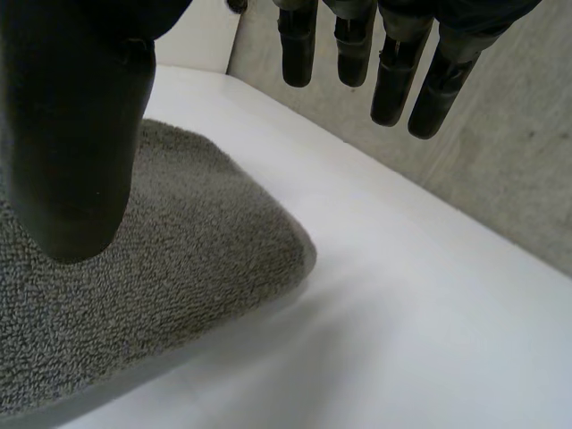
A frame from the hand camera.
**i need the depth for pixel column 252, row 167
Reply in plain English.**
47.2cm from the camera.

**Find the distance between pixel column 501, row 293 and the camera. Reply in plain English.**
About 39.7cm from the camera.

**Tell me the distance between pixel column 228, row 97 and pixel column 501, row 293. Reply in plain English.**
Somewhere around 57.5cm.

**In the actual world, pixel column 522, row 93 is how far from pixel column 368, row 144? Reply in plain English.**
roughly 25.7cm

**How distant is pixel column 252, row 167 from pixel column 534, row 258? Reply in plain English.**
~44.3cm

**How far back is pixel column 183, row 28 relative to pixel column 534, row 258, as seen by the camera? Reply in plain English.**
21.4cm farther.

